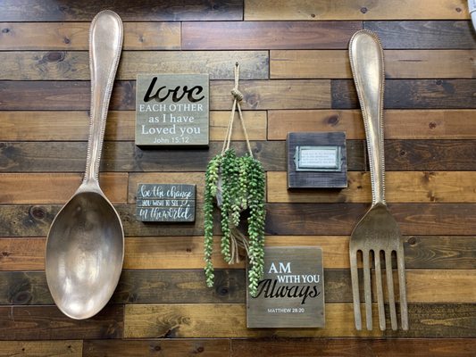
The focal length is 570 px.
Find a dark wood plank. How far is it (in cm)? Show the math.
Pixel: (268, 34)
Edge pixels: (182, 36), (361, 27)
Apparent size = sqrt((361 - 182)^2 + (36 - 27)^2) = 179 px
Physical size: about 49.5 cm
Distance = focal length * physical size / apparent size = 570 * 49.5 / 179 = 157.6 cm
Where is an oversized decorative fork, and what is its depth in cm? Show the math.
Pixel: (379, 217)
Edge pixels: (363, 29), (381, 329)
Apparent size = sqrt((381 - 363)^2 + (329 - 29)^2) = 301 px
Physical size: about 78.6 cm
Distance = focal length * physical size / apparent size = 570 * 78.6 / 301 = 148.8 cm
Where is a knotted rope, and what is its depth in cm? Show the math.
Pixel: (232, 116)
Edge pixels: (229, 148), (237, 62)
Apparent size = sqrt((237 - 229)^2 + (148 - 62)^2) = 86 px
Physical size: about 23.1 cm
Distance = focal length * physical size / apparent size = 570 * 23.1 / 86 = 153.1 cm
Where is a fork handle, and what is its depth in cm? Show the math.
Pixel: (371, 103)
Edge pixels: (363, 29), (379, 203)
Apparent size = sqrt((379 - 363)^2 + (203 - 29)^2) = 175 px
Physical size: about 46.6 cm
Distance = focal length * physical size / apparent size = 570 * 46.6 / 175 = 151.8 cm
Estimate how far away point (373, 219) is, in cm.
149.2
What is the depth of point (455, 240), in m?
1.510
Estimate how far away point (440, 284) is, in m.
1.491
